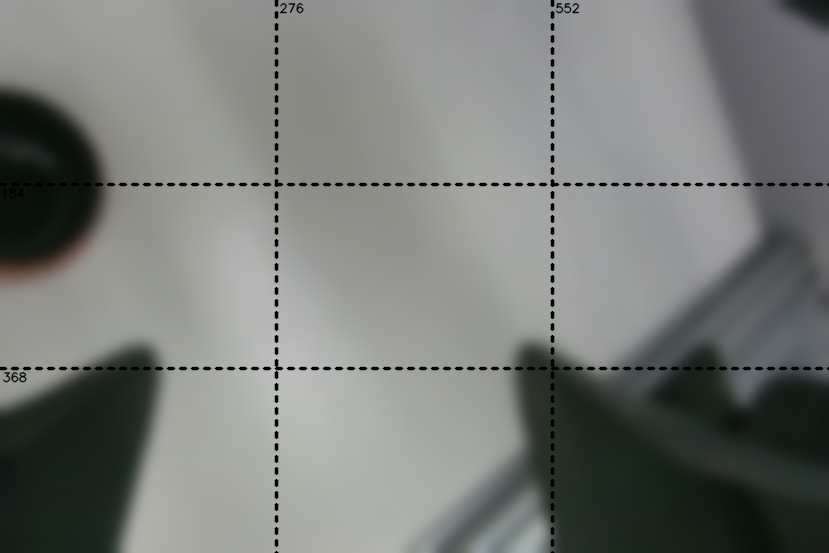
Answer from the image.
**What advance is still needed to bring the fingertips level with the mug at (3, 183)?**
Approximately 0.136 m.

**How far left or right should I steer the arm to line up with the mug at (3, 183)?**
Left: 0.153 m.

